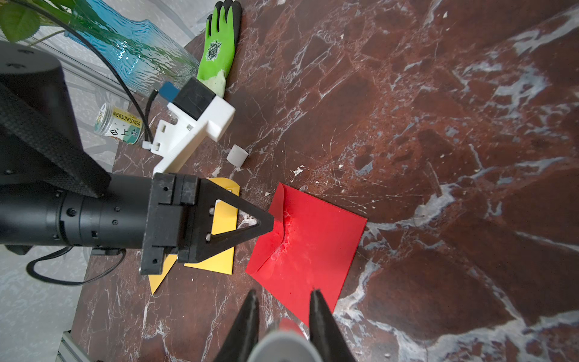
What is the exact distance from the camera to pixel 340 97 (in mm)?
235

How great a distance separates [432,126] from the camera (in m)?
0.18

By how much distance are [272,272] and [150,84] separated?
0.41 meters

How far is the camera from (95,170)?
5.62 inches

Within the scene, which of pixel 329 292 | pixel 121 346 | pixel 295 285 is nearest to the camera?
pixel 329 292

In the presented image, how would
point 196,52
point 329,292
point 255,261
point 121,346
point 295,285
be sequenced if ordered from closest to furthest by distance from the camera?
point 329,292, point 295,285, point 255,261, point 121,346, point 196,52

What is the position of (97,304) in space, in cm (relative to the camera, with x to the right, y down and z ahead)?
(-44.2, 27.4, 48.6)

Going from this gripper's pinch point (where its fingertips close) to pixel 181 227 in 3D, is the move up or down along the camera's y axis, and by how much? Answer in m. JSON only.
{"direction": "up", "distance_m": 0.019}

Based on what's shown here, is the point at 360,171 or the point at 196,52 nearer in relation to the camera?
the point at 360,171

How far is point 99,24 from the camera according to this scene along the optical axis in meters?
0.34

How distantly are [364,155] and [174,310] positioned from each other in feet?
1.14

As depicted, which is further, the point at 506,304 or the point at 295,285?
the point at 295,285

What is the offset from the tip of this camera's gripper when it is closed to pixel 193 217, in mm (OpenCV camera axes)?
(-74, -24, 74)

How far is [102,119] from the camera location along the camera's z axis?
0.52m

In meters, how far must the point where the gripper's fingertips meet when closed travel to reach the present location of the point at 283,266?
0.13

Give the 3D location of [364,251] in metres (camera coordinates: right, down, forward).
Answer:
(0.074, 0.058, 0.184)

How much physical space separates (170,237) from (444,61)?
264 millimetres

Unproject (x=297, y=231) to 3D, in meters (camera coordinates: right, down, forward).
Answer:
(0.017, 0.051, 0.225)

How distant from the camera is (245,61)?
36.3 centimetres

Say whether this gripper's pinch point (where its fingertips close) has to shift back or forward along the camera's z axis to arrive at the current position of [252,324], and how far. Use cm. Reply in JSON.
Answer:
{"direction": "back", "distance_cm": 2.2}

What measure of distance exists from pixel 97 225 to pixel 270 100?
240 mm

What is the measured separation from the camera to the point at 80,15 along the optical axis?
32.7 centimetres

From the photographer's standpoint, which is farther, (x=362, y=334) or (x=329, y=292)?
(x=329, y=292)

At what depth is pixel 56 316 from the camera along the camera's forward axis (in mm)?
563

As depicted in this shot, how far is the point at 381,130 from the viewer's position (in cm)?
20.0

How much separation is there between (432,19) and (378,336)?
273mm

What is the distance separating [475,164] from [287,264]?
18.3 centimetres
